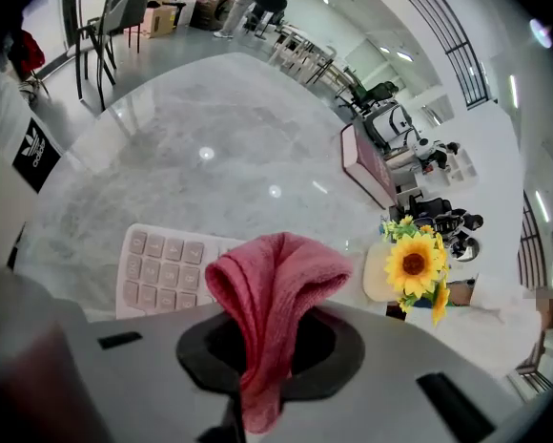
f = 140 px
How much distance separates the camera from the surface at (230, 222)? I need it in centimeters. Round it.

The depth is 15 cm.

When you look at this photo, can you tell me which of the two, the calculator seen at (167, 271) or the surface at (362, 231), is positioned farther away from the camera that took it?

The surface at (362, 231) is the more distant one.

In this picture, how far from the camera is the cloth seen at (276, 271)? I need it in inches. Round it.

That's 4 in.

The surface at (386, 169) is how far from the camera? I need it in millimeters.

Maybe 355 mm.

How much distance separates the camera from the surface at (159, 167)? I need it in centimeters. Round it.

Roughly 12 cm from the viewpoint.

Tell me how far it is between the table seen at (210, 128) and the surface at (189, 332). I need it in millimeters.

Looks like 214 mm.

